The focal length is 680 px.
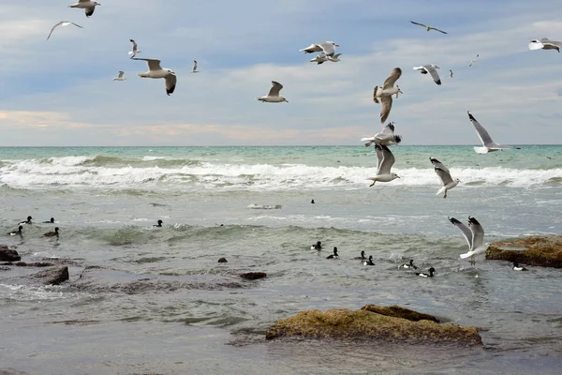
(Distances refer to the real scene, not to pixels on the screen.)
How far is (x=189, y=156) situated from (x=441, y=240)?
2364 inches

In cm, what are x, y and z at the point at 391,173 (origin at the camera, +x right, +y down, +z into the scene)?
(188, -23, 1143)

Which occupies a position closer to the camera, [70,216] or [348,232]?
[348,232]

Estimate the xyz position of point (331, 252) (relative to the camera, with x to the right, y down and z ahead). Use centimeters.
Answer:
(118, 153, 1591)

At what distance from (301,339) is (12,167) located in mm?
52294

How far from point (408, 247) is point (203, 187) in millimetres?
21290

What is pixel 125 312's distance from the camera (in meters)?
9.64

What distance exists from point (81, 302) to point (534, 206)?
729 inches

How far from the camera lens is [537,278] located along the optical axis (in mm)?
12258

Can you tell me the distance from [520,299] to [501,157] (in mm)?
46409

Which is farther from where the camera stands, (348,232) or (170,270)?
(348,232)

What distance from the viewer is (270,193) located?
32219 mm

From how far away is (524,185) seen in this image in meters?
33.5

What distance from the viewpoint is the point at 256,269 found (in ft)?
45.2

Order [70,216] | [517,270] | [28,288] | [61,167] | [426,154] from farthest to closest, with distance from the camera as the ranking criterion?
[426,154]
[61,167]
[70,216]
[517,270]
[28,288]

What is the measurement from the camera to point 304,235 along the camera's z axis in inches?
716

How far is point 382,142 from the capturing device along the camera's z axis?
34.6 feet

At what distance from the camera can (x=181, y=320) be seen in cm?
930

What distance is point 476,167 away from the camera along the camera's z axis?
44.4m

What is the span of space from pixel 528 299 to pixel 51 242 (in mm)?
12450

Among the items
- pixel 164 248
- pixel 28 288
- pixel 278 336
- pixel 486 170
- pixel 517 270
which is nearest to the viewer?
pixel 278 336

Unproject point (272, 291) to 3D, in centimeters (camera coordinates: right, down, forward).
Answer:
(-15, 176, 1149)
